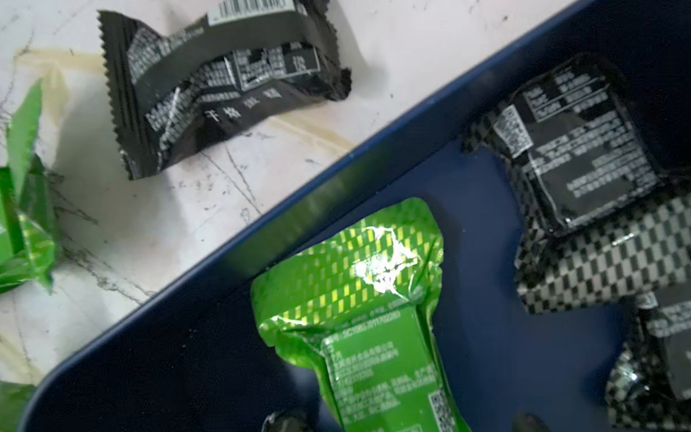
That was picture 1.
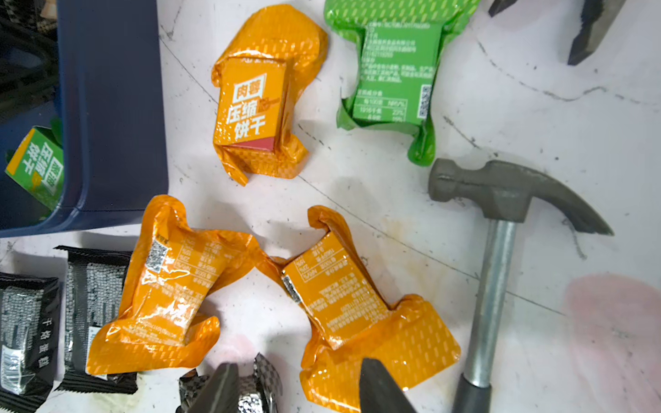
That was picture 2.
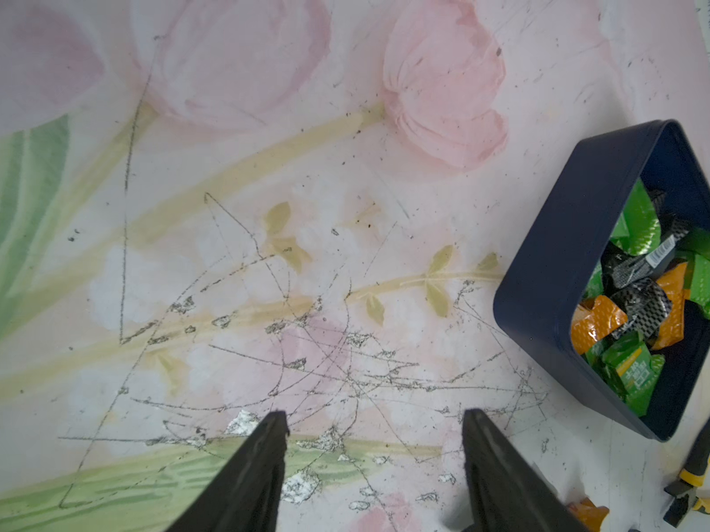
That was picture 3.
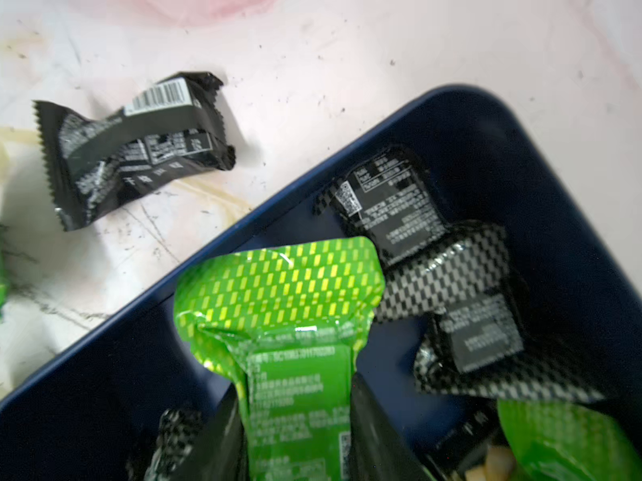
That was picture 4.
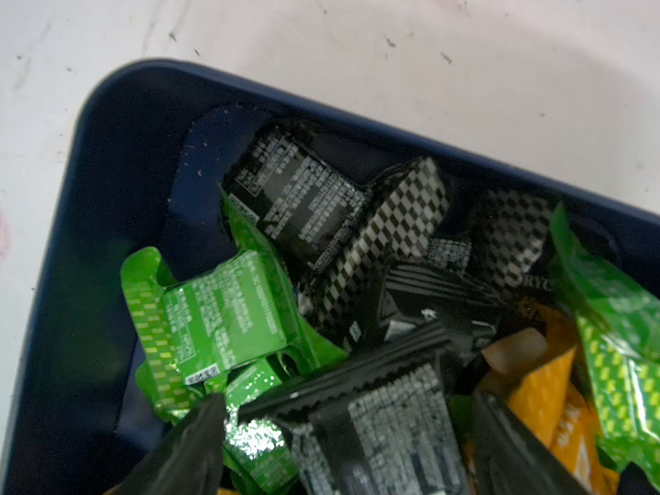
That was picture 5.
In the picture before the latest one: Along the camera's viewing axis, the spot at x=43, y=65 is 12.3 cm out.
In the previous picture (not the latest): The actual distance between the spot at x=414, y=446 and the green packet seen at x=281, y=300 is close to 11.0 cm.
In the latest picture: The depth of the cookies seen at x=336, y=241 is 11.4 cm.
